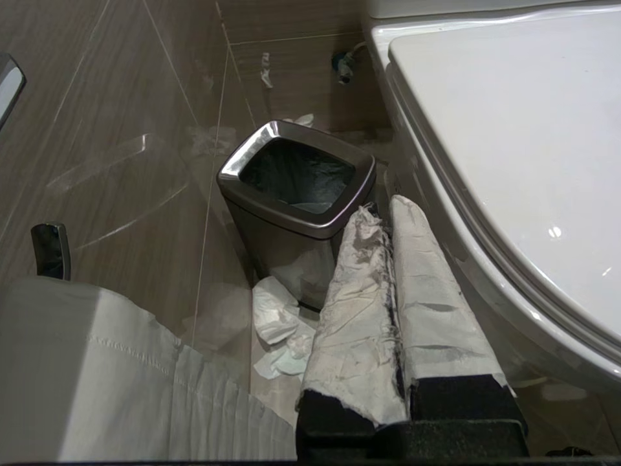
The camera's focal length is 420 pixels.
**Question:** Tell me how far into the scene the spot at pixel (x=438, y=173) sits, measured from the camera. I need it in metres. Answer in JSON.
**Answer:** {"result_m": 0.451}

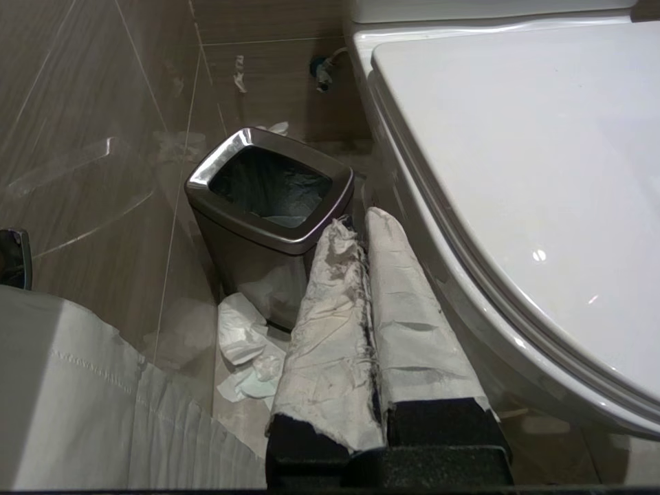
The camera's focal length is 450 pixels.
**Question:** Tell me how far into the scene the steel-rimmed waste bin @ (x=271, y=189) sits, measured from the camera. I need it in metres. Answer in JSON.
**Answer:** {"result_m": 0.756}

